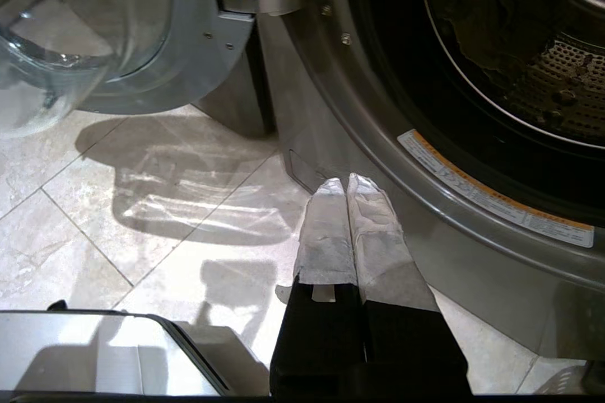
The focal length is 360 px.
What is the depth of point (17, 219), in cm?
78.1
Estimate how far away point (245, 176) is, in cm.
82.2
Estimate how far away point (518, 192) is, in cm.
39.1
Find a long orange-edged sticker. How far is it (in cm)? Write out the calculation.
Position in the image: (493, 202)
Edges: (398, 141), (592, 246)
Apparent size = sqrt((592 - 398)**2 + (246 - 141)**2) = 221 px
Actual size ~ 24.6 cm
Distance from the camera = focal length * actual size / apparent size = 360 * 24.6 / 221 = 40.1 cm
